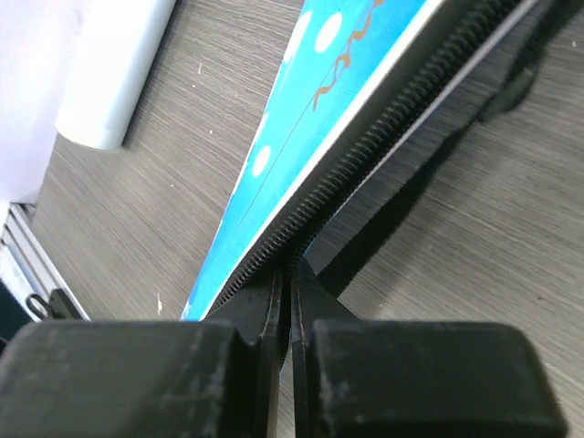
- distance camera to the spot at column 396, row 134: 0.081 meters
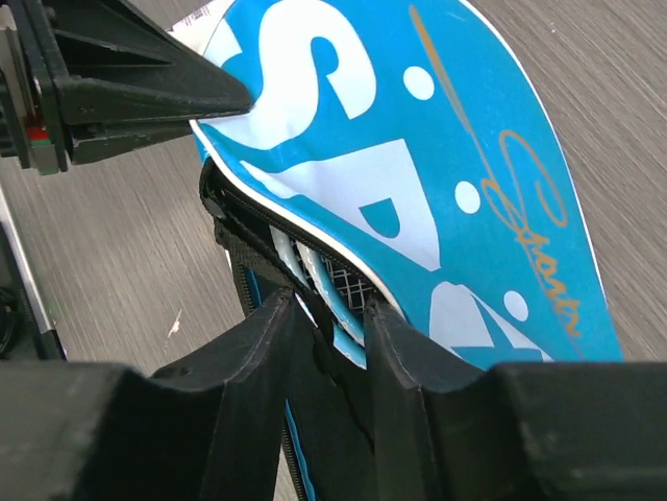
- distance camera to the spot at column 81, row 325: 0.343 meters
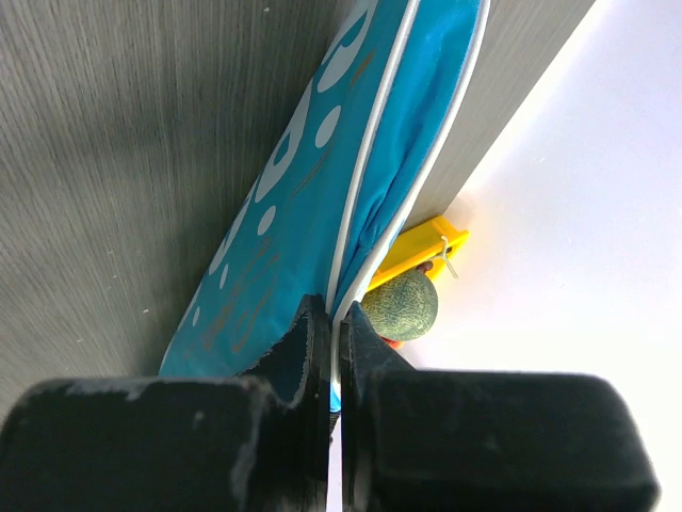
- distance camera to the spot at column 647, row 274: 0.542 meters
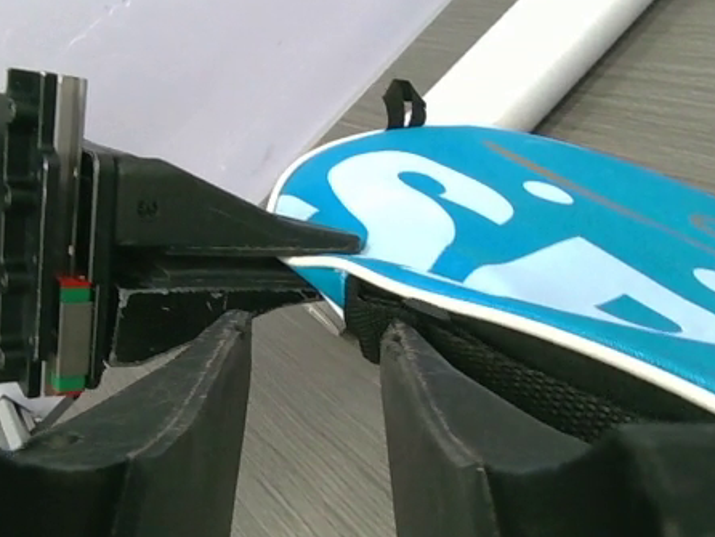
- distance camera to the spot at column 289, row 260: 0.182 meters
